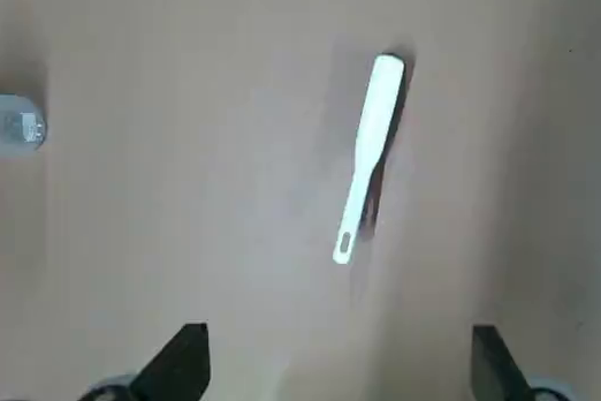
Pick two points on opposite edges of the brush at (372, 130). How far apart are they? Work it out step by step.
Physical size ~ 27.3 cm
Endpoints: (340, 262), (391, 56)
Size in the image = sqrt((391 - 340)**2 + (262 - 56)**2) = 212 px
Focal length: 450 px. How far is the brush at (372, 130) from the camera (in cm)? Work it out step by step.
Depth = focal length * physical size / size in the image = 450 * 27.3 / 212 = 57.9 cm
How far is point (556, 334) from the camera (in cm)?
66.3
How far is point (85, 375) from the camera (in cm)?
74.4
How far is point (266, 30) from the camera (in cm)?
62.3
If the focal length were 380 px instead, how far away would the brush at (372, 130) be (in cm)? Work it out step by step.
Depth = focal length * physical size / size in the image = 380 * 27.3 / 212 = 48.9 cm
